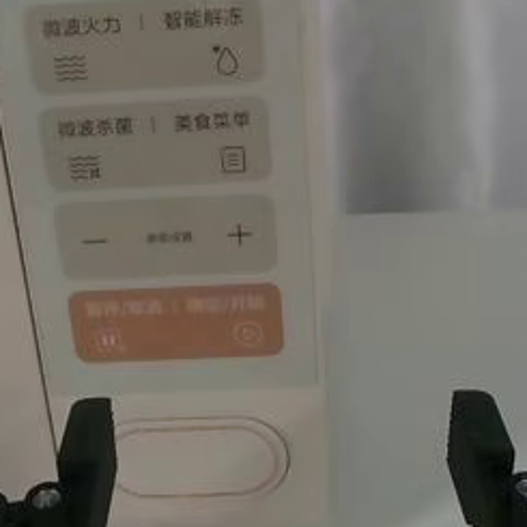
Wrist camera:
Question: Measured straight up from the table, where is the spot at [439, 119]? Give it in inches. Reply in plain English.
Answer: It's 1.0in up.

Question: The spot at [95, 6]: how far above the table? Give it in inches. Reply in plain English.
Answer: It's 7.0in up.

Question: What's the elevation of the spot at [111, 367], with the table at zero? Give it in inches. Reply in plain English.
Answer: Its height is 3.0in.

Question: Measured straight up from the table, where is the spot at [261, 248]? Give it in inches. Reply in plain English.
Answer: Its height is 4.4in.

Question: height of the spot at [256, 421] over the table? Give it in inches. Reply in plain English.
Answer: It's 2.2in up.

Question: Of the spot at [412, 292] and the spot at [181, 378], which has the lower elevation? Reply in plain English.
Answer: The spot at [412, 292] is lower.

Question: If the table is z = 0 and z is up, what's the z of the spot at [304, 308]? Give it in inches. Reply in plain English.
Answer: It's 3.6in up.

